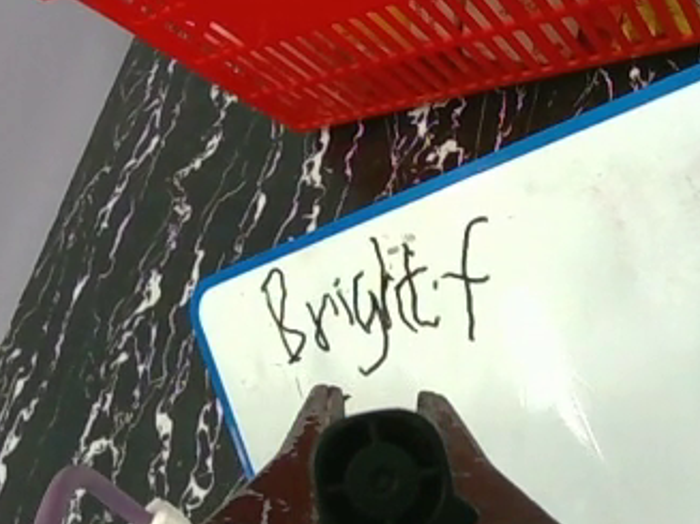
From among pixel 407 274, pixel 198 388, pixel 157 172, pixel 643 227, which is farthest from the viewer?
pixel 157 172

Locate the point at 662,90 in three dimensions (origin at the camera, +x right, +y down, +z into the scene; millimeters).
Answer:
(109, -60, 289)

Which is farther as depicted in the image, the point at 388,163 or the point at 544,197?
the point at 388,163

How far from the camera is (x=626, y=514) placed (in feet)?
1.01

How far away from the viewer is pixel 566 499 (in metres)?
0.32

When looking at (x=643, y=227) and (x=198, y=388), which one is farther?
(x=198, y=388)

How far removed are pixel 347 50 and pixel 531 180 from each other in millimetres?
270

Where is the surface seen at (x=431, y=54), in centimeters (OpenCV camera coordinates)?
(5.2, -13.1, 53.7)

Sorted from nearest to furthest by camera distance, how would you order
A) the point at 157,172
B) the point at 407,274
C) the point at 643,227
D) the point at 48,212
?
the point at 643,227
the point at 407,274
the point at 157,172
the point at 48,212

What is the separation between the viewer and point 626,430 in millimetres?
306

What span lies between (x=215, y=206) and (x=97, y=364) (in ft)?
0.57

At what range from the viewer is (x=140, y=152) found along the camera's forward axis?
0.88 meters

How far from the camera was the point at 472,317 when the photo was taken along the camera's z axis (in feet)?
1.10

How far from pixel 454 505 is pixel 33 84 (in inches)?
38.12

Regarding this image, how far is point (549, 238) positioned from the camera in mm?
314

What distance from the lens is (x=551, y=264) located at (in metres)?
0.31

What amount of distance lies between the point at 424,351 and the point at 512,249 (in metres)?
0.06

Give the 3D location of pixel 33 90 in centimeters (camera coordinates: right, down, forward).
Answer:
(-35.0, -18.9, 95.8)

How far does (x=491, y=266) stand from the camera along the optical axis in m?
0.33

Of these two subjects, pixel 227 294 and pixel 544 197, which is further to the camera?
pixel 227 294

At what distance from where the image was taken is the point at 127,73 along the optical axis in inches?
38.85

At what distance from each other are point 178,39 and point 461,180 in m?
0.32

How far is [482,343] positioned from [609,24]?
0.771 ft
